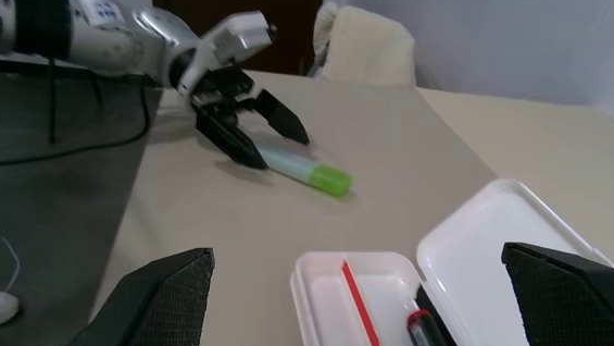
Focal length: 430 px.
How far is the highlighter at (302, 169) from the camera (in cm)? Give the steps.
Physical size ≈ 9.5 cm
Edge pixels: (259, 152), (350, 188)
Size in the image = sqrt((350 - 259)^2 + (188 - 152)^2) = 98 px
Depth = focal length * physical size / size in the image = 430 * 9.5 / 98 = 41.7 cm
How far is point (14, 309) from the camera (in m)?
1.045
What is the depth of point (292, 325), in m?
0.271
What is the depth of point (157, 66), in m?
0.416
